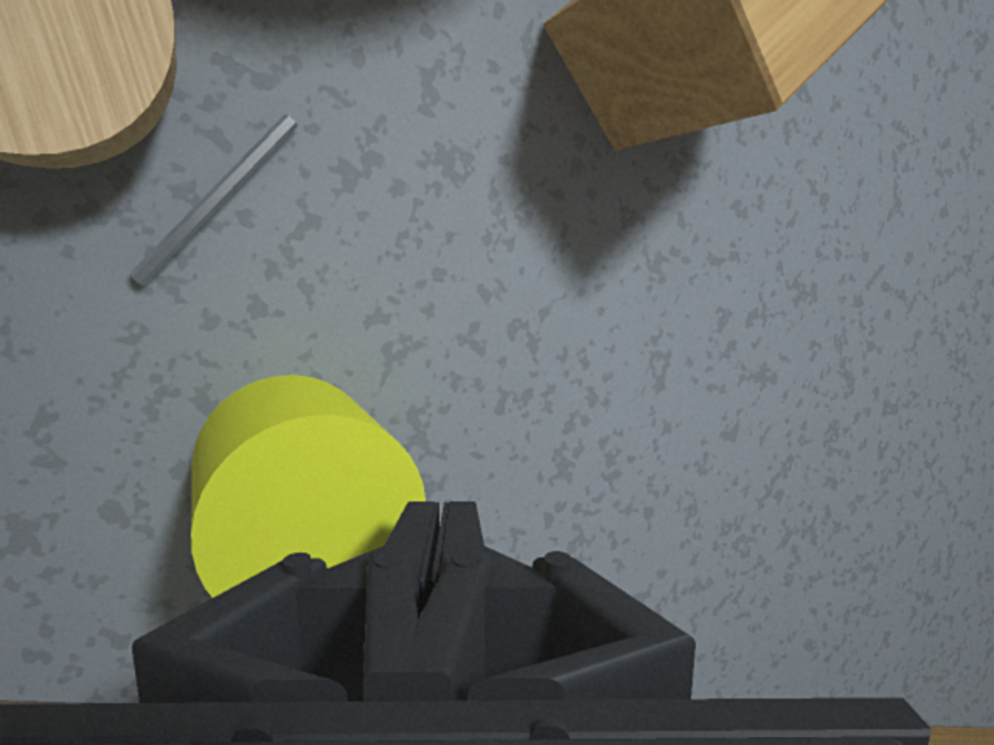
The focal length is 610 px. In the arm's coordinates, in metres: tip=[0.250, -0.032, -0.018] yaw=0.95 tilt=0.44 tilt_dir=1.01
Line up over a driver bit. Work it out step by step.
Driver bit: pixel (213, 200)
Where the gripper would land: (420, 522)
Offset right in the picture ≈ -0.037 m
Offset up in the picture ≈ 0.076 m
Picture right, in the arm's axes = (cos(yaw), sin(yaw)) = (cos(0.95), sin(0.95)) = (0.582, 0.813)
Picture up, in the arm's axes = (-sin(yaw), cos(yaw)) = (-0.813, 0.582)
Move = offset right * picture right + offset up * picture up = -0.037 * (0.582, 0.813) + 0.076 * (-0.813, 0.582) = (-0.083, 0.014) m
New position = tip + move = (0.250, -0.032) + (-0.083, 0.014) = (0.167, -0.018) m
Length of the move = sqrt((-0.083)^2 + 0.014^2) = 0.084 m
Lined up before moving (within 0.02 m)? 0.084 >= 0.02, so no
